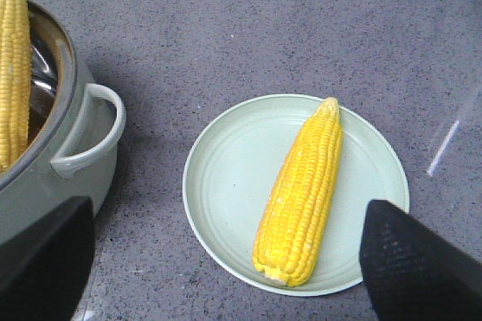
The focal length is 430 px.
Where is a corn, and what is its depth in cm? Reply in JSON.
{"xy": [286, 246], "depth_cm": 32.4}
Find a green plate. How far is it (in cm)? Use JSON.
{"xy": [236, 157], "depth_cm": 41.6}
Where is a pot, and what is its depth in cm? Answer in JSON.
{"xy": [67, 162], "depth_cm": 28.7}
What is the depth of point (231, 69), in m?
0.50
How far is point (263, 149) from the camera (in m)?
0.42
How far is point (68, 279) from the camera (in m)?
0.10
